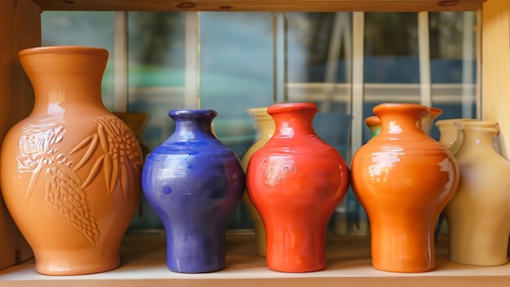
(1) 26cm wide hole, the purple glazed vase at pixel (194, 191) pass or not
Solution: Yes.
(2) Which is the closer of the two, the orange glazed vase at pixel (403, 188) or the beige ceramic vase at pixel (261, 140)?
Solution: The orange glazed vase.
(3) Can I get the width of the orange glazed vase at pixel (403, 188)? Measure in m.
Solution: 0.13m.
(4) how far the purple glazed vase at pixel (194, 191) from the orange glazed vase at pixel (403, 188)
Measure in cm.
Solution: 27cm.
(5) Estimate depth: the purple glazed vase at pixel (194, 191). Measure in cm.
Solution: 100cm.
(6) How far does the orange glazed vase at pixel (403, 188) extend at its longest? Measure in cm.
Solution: 22cm.
